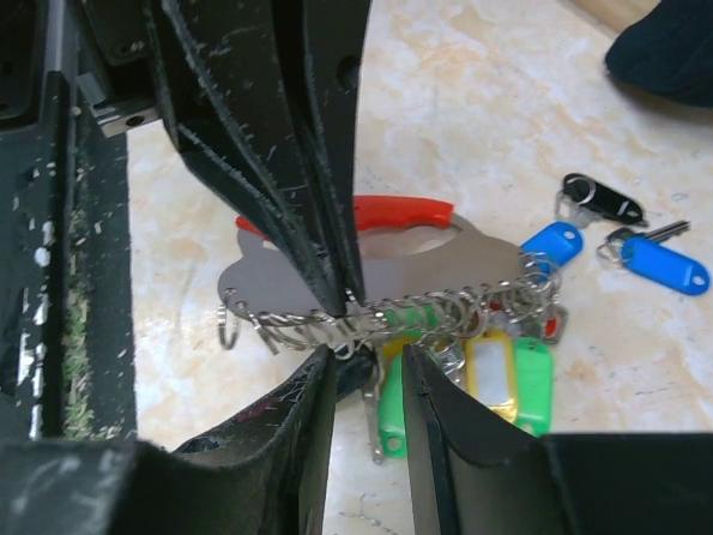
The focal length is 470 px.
Operator: Moving from the green tag seen at (533, 360) to the blue tag seen at (648, 258), does the horizontal pixel coordinate increase?
Robot: yes
Operator: Would it be a mistake to describe the green tag seen at (533, 360) as being to the right of the blue tag seen at (648, 258) in this photo?
Robot: yes
Operator: If the image were displayed upside down on a monitor, which of the blue tag seen at (648, 258) or the green tag seen at (533, 360) would a viewer see further up the screen?
Robot: the green tag
